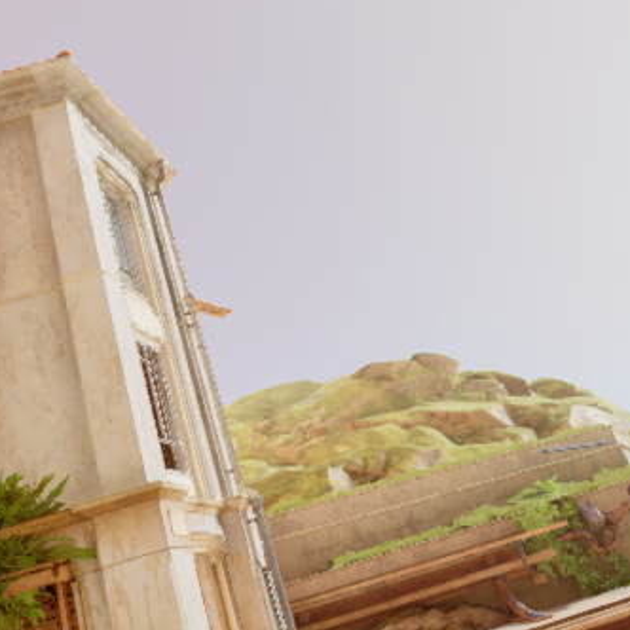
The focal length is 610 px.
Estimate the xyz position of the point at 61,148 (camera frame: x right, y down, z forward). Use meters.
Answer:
(-4.72, -3.01, 11.32)

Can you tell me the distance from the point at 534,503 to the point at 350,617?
463 cm

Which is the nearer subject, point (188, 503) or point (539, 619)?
point (188, 503)

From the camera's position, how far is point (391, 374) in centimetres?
2884

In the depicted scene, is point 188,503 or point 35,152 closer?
point 188,503

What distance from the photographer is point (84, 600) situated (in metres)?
7.77

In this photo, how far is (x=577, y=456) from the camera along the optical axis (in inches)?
614

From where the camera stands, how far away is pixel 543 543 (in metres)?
12.6

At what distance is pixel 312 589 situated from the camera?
479 inches

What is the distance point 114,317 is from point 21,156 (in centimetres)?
408

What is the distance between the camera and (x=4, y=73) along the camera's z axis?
11.5 m

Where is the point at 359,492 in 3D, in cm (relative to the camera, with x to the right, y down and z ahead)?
(102, 424, 1408)

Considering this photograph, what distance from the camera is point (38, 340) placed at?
9.67 metres

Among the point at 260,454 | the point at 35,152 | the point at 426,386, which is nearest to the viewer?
the point at 35,152

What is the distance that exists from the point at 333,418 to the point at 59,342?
18.4 meters

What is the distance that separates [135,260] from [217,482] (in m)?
5.03

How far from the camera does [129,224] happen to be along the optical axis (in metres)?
13.2

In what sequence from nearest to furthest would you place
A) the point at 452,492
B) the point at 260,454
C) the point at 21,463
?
the point at 21,463
the point at 452,492
the point at 260,454

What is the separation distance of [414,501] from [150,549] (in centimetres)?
783

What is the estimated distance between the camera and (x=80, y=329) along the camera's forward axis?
9.62 meters

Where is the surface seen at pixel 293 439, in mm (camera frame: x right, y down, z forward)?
(-1011, 5440, 25671)

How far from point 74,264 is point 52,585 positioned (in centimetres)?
519
